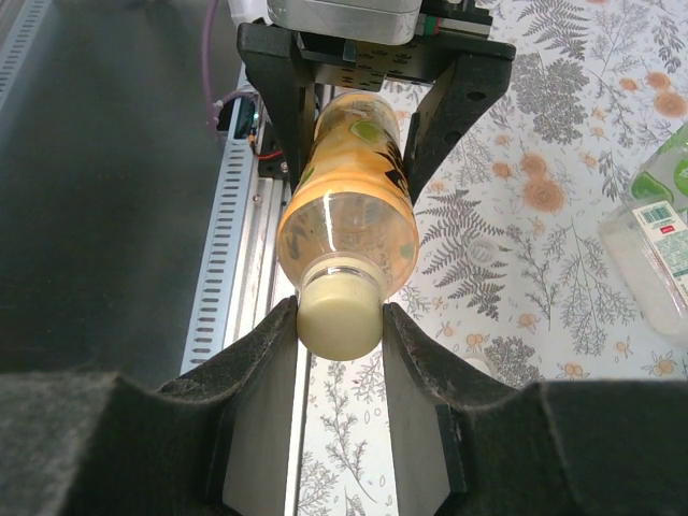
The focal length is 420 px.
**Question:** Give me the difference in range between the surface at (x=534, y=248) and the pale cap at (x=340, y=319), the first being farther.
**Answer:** 327 millimeters

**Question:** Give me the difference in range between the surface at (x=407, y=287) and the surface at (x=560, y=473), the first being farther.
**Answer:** 420 millimeters

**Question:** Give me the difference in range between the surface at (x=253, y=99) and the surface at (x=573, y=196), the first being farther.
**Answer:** 86 millimeters

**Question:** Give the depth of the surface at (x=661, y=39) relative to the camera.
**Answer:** 575 millimeters

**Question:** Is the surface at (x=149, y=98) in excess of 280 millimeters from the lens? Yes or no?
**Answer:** yes

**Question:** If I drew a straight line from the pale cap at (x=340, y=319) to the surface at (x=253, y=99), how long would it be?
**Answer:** 510 millimeters

